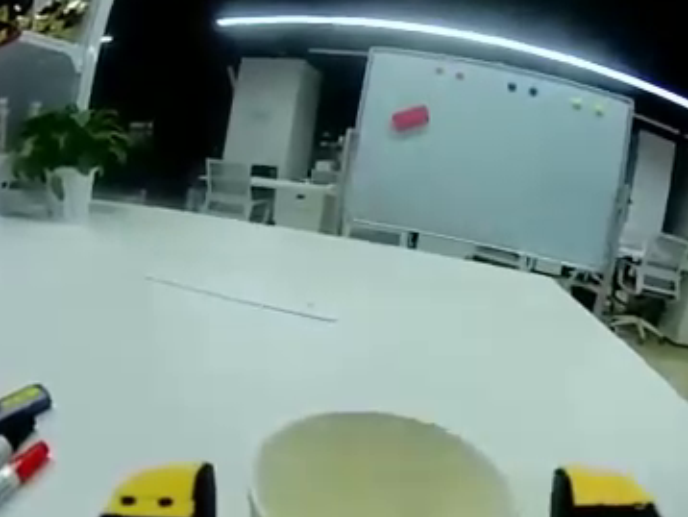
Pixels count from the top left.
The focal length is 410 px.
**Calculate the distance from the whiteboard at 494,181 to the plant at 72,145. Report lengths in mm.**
1212

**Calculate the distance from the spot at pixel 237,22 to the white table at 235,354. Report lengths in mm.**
4717

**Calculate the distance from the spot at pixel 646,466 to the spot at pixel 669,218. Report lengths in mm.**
6669

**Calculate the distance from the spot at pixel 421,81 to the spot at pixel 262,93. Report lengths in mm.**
5020

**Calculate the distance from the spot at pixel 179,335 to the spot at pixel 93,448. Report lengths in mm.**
190

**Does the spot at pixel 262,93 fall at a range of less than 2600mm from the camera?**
no

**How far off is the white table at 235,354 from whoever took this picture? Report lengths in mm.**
370

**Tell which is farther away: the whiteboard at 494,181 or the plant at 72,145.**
whiteboard

